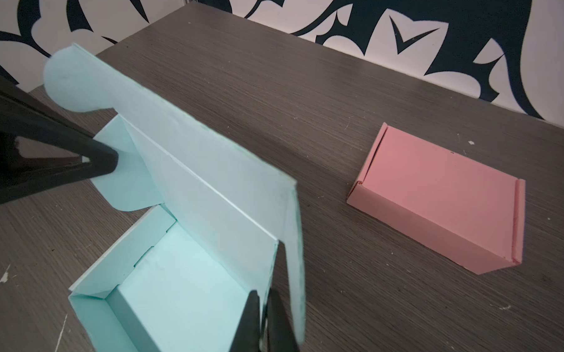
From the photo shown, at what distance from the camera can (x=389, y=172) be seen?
25.1 cm

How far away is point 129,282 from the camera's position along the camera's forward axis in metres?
0.209

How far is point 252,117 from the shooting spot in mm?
361

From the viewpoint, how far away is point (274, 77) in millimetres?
428

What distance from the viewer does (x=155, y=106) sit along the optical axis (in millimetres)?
84

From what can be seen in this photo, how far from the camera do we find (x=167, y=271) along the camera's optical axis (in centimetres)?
22.0

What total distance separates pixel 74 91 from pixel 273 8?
52.9 centimetres

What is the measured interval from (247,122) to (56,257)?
0.303 meters

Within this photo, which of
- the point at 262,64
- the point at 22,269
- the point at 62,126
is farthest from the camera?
the point at 262,64

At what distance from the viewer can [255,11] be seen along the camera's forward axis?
1.799 ft

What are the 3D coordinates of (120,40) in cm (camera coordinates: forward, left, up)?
(54.4, 44.2, 34.5)

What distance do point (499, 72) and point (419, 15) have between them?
160mm

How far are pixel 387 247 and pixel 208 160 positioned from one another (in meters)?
0.237

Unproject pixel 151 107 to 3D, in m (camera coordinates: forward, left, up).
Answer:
(0.087, 0.057, 0.028)

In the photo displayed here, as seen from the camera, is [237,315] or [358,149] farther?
[358,149]

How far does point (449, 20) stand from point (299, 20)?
0.286 meters

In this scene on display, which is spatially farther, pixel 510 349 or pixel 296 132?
pixel 296 132

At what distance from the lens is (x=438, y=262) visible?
24.1cm

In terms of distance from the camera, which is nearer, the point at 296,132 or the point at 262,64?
the point at 296,132

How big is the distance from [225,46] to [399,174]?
1.505ft

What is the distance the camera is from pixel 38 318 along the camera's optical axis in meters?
0.199

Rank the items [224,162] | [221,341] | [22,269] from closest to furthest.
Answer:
[224,162], [221,341], [22,269]

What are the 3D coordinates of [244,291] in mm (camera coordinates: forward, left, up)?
(214, 40, -113)
